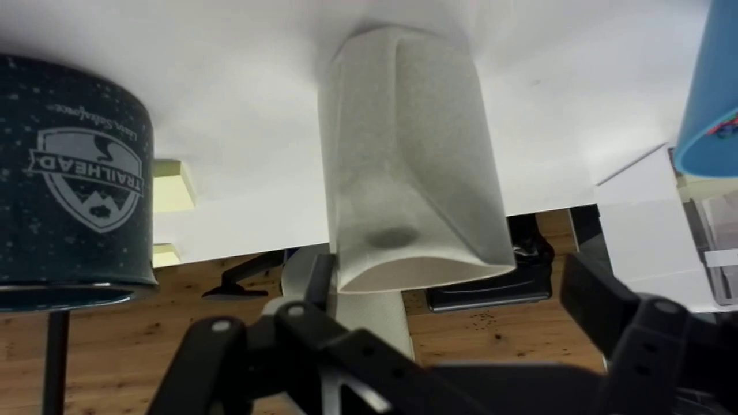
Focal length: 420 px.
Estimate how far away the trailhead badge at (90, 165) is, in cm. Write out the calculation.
Physical size: about 3.7 cm
Opposite edges: (61, 205), (112, 136)
Size in the image = sqrt((112 - 61)^2 + (205 - 136)^2) = 86 px
Distance from the camera = focal length * physical size / size in the image = 420 * 3.7 / 86 = 18.1 cm
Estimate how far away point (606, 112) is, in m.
0.280
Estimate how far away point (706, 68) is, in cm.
15.3
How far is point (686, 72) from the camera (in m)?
0.241
